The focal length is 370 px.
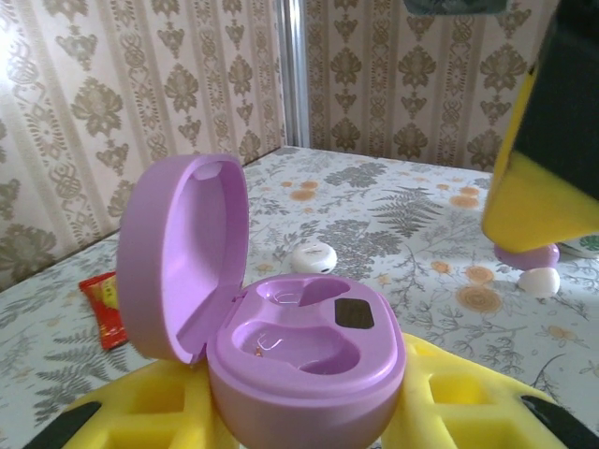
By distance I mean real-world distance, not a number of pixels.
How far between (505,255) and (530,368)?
0.642ft

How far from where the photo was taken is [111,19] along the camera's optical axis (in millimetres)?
454

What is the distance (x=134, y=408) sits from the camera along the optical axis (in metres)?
0.062

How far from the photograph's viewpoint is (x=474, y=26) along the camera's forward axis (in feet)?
1.915

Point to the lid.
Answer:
(182, 253)

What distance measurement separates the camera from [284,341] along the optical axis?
7.5cm

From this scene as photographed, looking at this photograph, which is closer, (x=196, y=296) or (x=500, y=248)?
(x=196, y=296)

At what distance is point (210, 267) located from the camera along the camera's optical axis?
99 millimetres

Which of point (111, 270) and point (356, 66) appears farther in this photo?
point (356, 66)

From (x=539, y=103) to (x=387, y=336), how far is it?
8.1cm

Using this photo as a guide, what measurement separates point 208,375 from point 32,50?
476 mm

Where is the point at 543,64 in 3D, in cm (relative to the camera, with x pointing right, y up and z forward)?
(6.6, 4.4, 9.9)

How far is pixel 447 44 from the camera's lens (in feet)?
2.011

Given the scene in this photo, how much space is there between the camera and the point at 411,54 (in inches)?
25.60

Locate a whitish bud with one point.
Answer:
(539,282)

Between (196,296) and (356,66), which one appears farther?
(356,66)

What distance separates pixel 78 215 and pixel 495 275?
502 mm

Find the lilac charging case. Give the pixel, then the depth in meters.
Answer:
(309, 360), 0.069 meters

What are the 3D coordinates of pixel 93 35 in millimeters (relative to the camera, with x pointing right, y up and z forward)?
(-255, 231, 439)

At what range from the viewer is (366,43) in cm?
68.4
